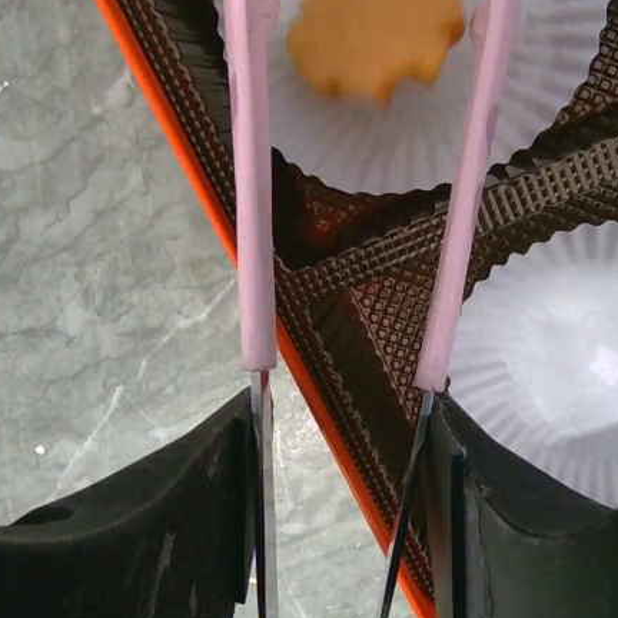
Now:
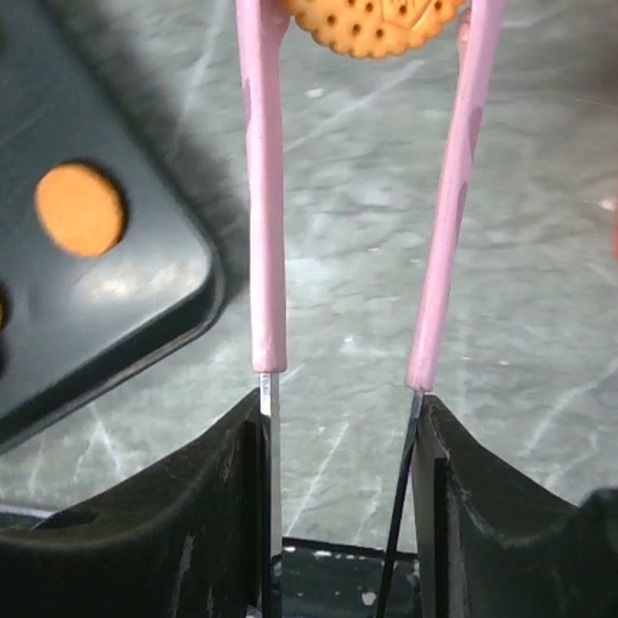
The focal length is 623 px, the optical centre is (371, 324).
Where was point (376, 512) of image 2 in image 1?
out of view
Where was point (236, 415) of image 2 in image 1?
on the gripper
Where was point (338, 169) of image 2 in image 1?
hidden
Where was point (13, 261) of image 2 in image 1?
out of view
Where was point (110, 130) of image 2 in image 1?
out of view
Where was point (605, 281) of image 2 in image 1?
hidden
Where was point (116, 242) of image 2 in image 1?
out of view
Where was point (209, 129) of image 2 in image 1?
out of view
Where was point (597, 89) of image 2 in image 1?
hidden
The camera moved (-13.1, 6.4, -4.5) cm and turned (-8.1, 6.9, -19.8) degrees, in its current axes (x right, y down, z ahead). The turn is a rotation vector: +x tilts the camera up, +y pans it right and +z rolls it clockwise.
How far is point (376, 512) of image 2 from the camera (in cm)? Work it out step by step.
Match in image 1: out of view, so can't triangulate
Depth ≈ 35.4 cm
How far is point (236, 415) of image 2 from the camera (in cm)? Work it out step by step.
Match in image 1: it moves with the camera, so can't triangulate
Depth ≈ 12.2 cm
